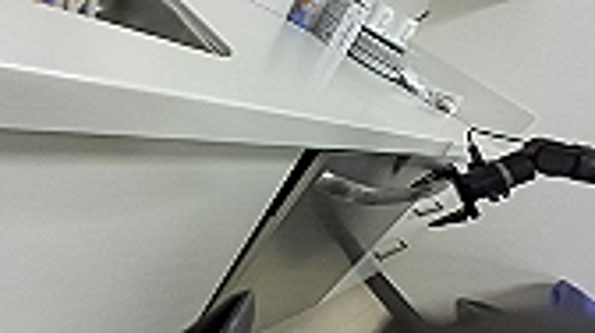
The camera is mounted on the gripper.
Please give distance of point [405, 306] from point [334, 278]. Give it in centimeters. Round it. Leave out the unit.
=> 60
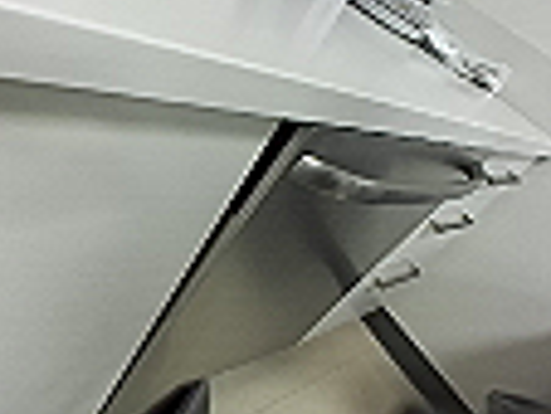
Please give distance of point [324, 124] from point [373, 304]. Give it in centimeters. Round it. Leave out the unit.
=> 123
